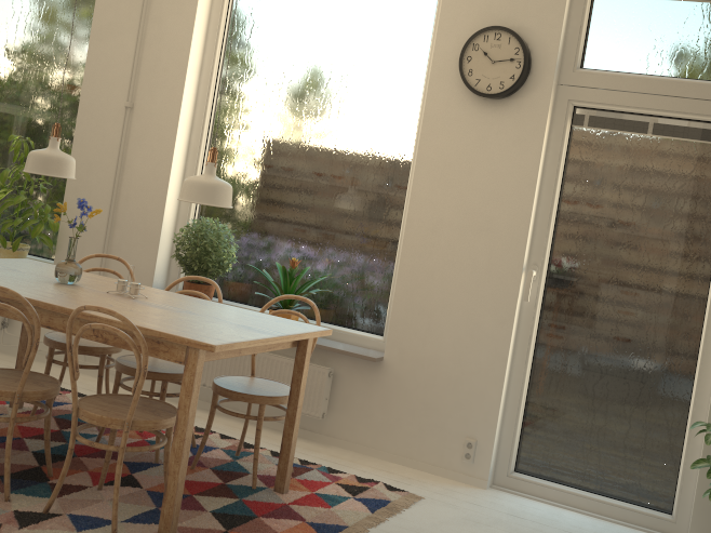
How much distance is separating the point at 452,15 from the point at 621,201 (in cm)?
131

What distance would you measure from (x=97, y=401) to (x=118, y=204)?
2333mm

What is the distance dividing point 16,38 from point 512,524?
4561 mm

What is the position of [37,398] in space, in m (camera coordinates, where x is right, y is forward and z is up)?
(-1.22, 3.80, -0.50)

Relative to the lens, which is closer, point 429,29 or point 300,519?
point 300,519

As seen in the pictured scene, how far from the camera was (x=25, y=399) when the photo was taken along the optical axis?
3773 mm

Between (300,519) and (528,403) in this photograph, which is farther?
(528,403)

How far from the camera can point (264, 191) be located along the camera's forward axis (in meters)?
5.65

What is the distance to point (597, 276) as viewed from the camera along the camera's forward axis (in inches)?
186

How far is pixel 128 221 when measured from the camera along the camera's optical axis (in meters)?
5.87

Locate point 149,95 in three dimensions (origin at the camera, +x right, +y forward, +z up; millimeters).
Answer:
(-1240, 5803, 1031)

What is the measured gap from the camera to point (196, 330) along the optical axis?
146 inches

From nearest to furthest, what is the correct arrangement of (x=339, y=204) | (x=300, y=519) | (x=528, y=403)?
1. (x=300, y=519)
2. (x=528, y=403)
3. (x=339, y=204)

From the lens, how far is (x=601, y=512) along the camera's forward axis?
4692mm

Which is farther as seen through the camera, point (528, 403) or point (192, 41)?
point (192, 41)

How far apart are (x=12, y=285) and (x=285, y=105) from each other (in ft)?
6.83

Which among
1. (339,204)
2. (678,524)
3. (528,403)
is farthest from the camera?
(339,204)

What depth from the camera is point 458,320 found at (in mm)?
4929

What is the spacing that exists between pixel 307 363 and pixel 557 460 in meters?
1.44

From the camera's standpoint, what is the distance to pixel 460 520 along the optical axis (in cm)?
434

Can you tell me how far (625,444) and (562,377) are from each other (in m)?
0.44

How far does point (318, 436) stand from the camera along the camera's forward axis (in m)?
5.28

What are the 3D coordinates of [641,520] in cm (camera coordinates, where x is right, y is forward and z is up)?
(137, 461, -121)
